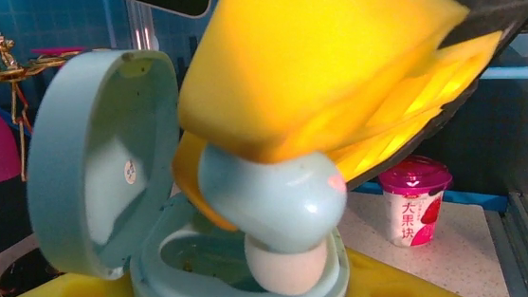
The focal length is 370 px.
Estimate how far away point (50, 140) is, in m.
0.05
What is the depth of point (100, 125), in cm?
6.6
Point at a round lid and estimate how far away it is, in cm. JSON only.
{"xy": [106, 137], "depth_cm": 7.0}
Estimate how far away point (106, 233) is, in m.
0.07
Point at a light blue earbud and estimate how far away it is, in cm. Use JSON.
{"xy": [287, 203], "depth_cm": 4.8}
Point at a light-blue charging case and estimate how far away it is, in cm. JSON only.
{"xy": [106, 219], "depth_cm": 6.9}
